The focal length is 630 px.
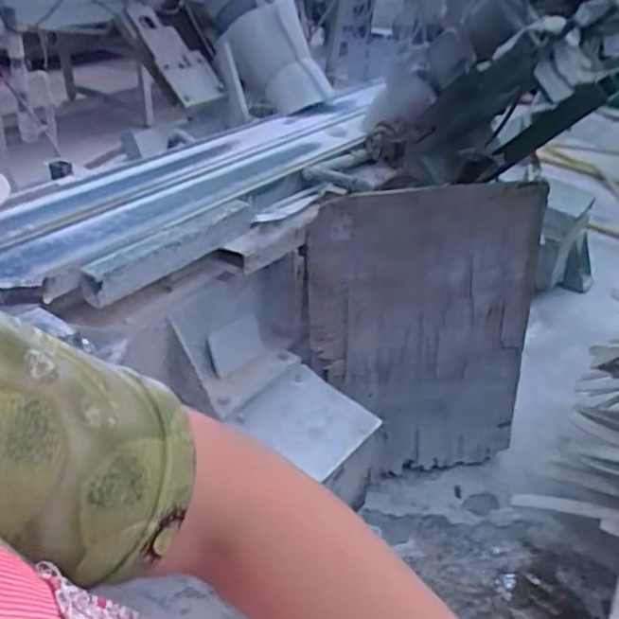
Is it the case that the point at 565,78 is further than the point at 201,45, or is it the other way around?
the point at 201,45

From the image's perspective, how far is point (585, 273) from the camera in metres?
2.631

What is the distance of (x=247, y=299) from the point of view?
1341 millimetres

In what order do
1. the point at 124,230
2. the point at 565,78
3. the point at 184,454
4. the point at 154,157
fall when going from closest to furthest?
1. the point at 184,454
2. the point at 124,230
3. the point at 565,78
4. the point at 154,157

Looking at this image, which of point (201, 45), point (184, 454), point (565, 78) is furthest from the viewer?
point (201, 45)

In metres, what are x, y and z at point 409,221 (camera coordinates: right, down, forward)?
(0.221, -0.194, 1.393)

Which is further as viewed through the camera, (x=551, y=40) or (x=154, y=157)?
(x=154, y=157)

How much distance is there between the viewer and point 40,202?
1237 mm

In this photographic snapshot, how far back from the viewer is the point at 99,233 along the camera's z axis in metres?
1.141

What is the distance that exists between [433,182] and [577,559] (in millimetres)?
932

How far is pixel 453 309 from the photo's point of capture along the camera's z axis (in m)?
1.511

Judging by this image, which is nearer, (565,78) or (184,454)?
(184,454)

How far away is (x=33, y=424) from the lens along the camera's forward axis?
197 millimetres

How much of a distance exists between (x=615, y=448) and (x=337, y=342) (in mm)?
646

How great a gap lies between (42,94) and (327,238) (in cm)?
186.9

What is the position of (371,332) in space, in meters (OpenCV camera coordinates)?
(0.147, 0.055, 1.497)

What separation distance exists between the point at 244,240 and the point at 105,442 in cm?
105.8

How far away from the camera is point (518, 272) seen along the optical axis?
4.979 ft

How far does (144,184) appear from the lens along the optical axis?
1.347 metres

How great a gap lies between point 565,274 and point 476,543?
1412mm

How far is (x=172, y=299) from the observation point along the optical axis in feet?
4.279

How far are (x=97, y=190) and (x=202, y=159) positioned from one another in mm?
304

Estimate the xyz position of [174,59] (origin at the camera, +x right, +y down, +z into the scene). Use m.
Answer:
(-0.373, -0.693, 1.742)
